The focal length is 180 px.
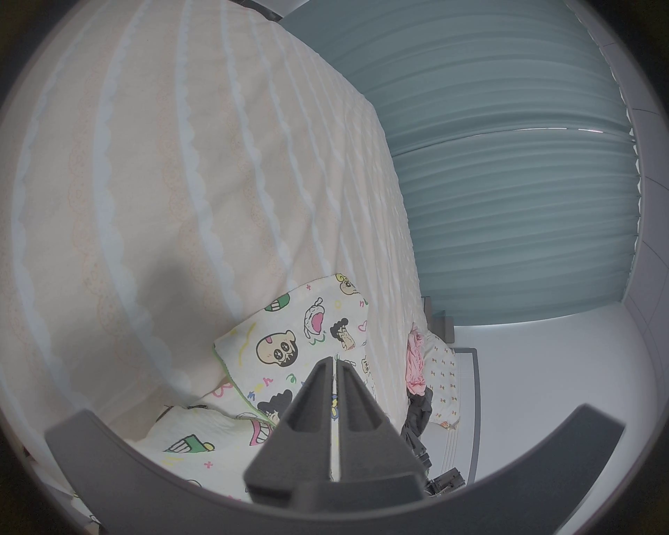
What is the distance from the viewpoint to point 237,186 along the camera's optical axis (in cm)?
16.1

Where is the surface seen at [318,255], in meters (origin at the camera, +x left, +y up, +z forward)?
(0.022, 0.018, 0.265)

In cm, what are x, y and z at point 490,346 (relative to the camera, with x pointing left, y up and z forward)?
(-140.6, -71.2, 122.6)

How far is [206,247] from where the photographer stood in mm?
133

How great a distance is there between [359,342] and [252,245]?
23.2 centimetres

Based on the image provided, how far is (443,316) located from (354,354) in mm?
1689

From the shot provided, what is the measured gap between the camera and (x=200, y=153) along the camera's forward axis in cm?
12.6

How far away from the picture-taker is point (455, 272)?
1.344 meters

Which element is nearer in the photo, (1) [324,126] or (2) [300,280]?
(2) [300,280]

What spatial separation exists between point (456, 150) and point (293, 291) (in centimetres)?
136.1

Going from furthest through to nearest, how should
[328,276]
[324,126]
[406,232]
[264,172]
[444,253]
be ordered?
[444,253], [406,232], [324,126], [328,276], [264,172]

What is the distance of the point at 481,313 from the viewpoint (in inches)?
54.61

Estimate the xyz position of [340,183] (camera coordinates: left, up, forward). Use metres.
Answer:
(-0.012, 0.167, 0.341)

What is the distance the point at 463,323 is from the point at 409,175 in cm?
147.8

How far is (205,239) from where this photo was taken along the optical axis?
133mm

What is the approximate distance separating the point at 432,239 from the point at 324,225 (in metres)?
1.299

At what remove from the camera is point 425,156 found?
1.022 metres

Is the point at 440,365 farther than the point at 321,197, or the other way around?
the point at 440,365

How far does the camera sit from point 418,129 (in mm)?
945

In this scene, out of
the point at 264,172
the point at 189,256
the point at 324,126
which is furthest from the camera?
the point at 324,126

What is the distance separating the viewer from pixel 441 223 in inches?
47.87

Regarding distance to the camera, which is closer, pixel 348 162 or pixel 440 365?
pixel 348 162

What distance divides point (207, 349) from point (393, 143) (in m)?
1.416
